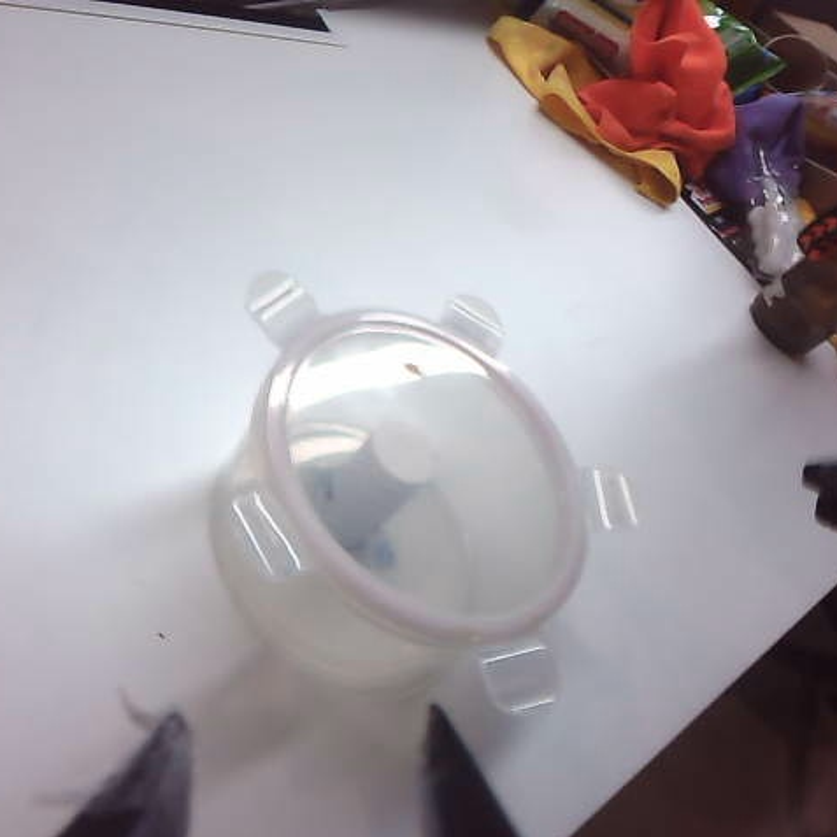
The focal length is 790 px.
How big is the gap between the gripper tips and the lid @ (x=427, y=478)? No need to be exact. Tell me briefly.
Straight-line range from the fingertips to the lid @ (x=427, y=478): 25 cm.
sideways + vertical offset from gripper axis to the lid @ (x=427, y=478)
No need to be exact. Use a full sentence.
It's 3 cm to the right and 11 cm down in the gripper's frame.
